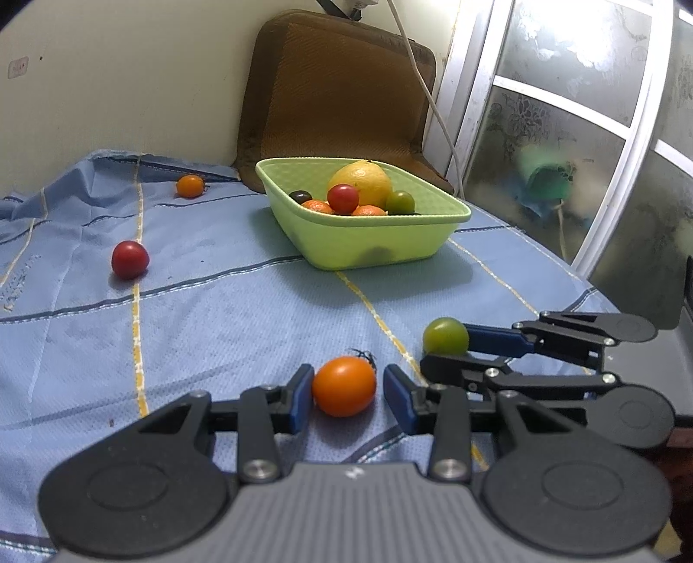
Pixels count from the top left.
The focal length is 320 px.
Please report the distance between the lens and the red tomato seen at <129, 259>. 18.8 cm.
How far off is the light green basket seen at <368, 243> from whoever took this picture? 23.7 cm.
Length of the straight line joining the small orange tomato seen at <189, 185> and the red tomato seen at <129, 259>? 18.4 cm.
In the actual world, the surface at <550, 242> is how far from the surface at <174, 173>? 64.6 cm.
Which one is more in the foreground, the small orange tomato seen at <189, 185> or the brown cushion seen at <329, 95>? The small orange tomato.
What's the depth of the surface at <228, 260> in this frame? 24.1 cm.
Need to know the nearer one: the surface at <528, 118> or the surface at <347, 425>. The surface at <347, 425>.
